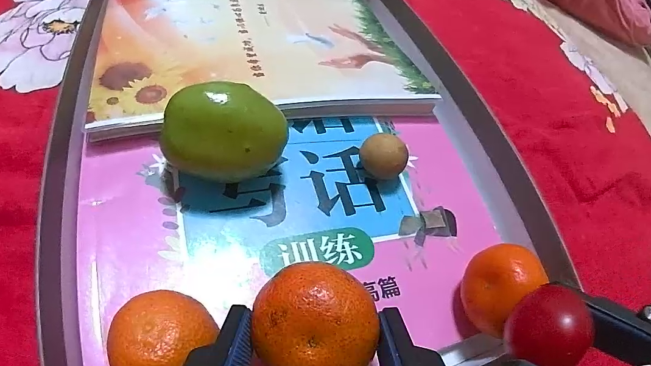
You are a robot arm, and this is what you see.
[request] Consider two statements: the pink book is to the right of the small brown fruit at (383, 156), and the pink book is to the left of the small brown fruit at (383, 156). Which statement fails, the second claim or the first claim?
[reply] the first claim
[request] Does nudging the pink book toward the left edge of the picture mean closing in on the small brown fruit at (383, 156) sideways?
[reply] no
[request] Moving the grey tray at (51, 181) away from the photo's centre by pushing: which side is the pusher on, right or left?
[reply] right
